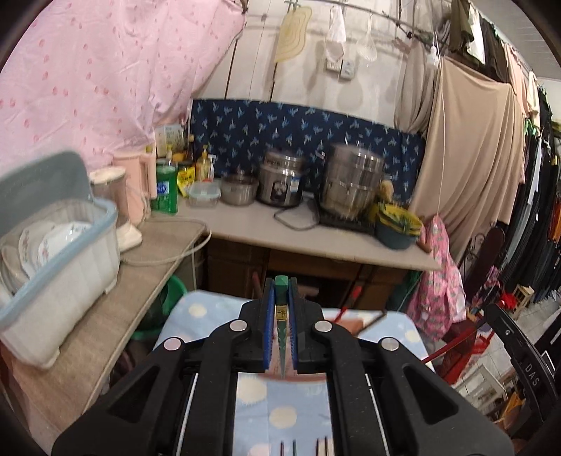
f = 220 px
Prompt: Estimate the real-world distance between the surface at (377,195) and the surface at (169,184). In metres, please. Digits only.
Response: 0.979

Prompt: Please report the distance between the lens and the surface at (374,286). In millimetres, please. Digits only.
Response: 990

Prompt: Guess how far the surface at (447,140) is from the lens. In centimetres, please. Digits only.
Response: 90.6

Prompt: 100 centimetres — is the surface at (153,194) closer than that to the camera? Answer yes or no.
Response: yes

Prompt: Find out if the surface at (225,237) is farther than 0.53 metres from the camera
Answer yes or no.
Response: yes

